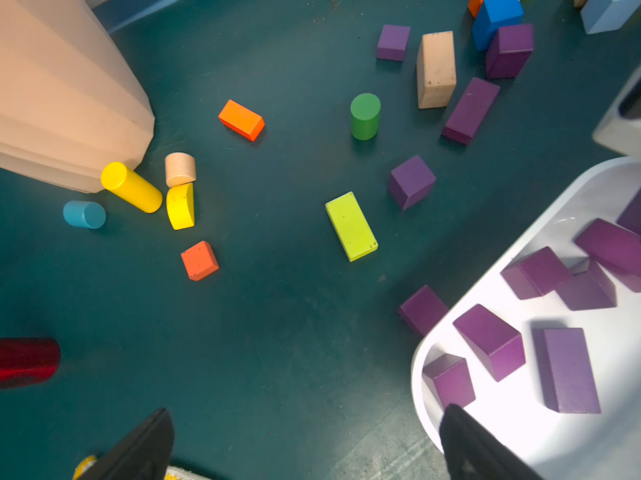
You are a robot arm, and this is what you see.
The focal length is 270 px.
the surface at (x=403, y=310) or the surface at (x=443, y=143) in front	The surface at (x=403, y=310)
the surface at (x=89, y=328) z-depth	28.5 cm
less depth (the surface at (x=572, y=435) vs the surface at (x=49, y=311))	The surface at (x=572, y=435)
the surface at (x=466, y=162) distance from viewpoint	28.8 cm
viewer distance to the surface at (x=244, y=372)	25.6 cm
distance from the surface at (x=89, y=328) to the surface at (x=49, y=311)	6.1 cm
